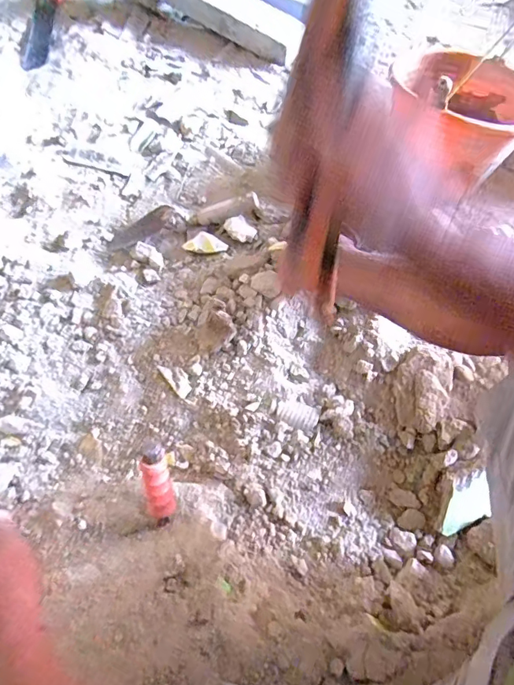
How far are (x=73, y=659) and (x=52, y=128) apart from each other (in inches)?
43.25

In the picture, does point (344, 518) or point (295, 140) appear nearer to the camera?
point (295, 140)

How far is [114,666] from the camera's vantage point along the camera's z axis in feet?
1.581

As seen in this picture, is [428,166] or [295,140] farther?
[428,166]

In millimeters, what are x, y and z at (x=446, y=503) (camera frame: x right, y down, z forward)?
(265, 223, 643)

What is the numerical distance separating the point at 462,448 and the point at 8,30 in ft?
5.261

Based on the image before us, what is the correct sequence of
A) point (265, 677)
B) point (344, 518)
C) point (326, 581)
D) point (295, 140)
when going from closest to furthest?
point (295, 140) < point (265, 677) < point (326, 581) < point (344, 518)

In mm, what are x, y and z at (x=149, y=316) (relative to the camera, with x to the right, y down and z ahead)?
(-189, -47, 811)

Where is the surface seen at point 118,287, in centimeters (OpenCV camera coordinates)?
(-25.3, -10.2, 84.4)

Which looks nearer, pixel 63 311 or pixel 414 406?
pixel 414 406

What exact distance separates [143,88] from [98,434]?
912 mm

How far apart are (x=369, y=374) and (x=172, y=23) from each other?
1.177m

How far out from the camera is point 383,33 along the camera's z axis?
4.386ft

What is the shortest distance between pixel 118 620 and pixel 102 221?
28.32 inches

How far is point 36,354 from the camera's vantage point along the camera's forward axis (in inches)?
30.75

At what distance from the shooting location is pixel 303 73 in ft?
0.694

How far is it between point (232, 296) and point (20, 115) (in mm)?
795

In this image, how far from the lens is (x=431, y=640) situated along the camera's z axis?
48.9 centimetres

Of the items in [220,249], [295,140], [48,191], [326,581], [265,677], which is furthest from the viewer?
[48,191]

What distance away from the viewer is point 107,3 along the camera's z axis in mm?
1360

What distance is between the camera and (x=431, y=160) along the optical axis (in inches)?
34.97

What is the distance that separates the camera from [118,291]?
83.7 cm

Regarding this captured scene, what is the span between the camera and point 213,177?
3.251 ft
